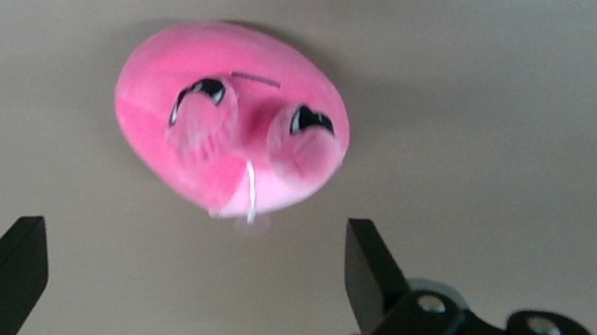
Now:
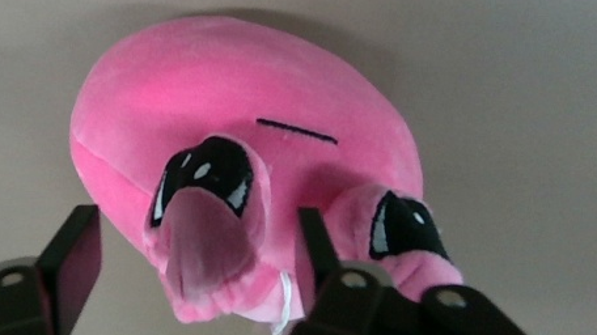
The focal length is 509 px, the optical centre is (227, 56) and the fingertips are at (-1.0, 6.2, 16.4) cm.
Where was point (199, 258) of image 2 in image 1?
[196, 121]
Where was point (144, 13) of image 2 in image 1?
[164, 23]
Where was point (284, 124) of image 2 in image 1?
[248, 76]
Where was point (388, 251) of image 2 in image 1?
[299, 130]
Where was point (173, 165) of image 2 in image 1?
[182, 92]
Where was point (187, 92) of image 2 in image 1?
[191, 59]
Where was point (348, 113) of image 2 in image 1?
[288, 71]
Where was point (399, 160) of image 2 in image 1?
[319, 97]
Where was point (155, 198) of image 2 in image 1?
[171, 112]
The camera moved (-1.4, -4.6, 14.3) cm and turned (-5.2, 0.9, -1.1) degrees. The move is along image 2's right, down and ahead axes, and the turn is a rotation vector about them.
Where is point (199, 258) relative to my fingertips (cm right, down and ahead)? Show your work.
In image 1: (196, 121)
Lens distortion: small
Corrected for the turn = (196, 121) rotated by (5.2, -0.9, 1.1) degrees = (187, 74)
Shift in y = 74 − 258 = -184 px
Pixels from centre = 74 − 56 = 18 px
Depth = (focal length × move down − pixels from centre × move ahead) ÷ shift = (509 × (-4.6) − 18 × 14.3) ÷ (-184) = (-2341.4 − 257.4) ÷ (-184) = -2598.8 ÷ (-184) = 14.1 cm
Right of the camera = (x − centre x) × depth ÷ focal length = (199 − 227) × 14.1 ÷ 509 = -0.8 cm
Down from the camera = (y − centre y) × depth ÷ focal length = (258 − 56) × 14.1 ÷ 509 = 5.6 cm
From the fingertips = (right, down, depth) − fingertips = (-0.8, 5.6, 14.1) − (-1.0, 6.2, 16.4) = (0.2, -0.6, -2.3) cm
If I closed now, would that point be between the fingertips? yes
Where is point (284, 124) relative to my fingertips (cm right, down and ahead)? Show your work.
In image 1: (248, 76)
Lens distortion: small
Corrected for the turn = (248, 76) rotated by (5.2, -0.9, 1.1) degrees = (240, 30)
Shift in y = 30 − 124 = -94 px
Pixels from centre = 30 − 56 = -26 px
Depth = (focal length × move down − pixels from centre × move ahead) ÷ shift = (509 × (-4.6) − (-26) × 14.3) ÷ (-94) = (-2341.4 − (-371.8)) ÷ (-94) = -1969.6 ÷ (-94) = 21.0 cm
Right of the camera = (x − centre x) × depth ÷ focal length = (284 − 227) × 21.0 ÷ 509 = 2.4 cm
Down from the camera = (y − centre y) × depth ÷ focal length = (124 − 56) × 21.0 ÷ 509 = 2.8 cm
From the fingertips = (right, down, depth) − fingertips = (2.4, 2.8, 21.0) − (-1.0, 6.2, 16.4) = (3.4, -3.4, 4.6) cm
If I closed now, would that point be between the fingertips? no
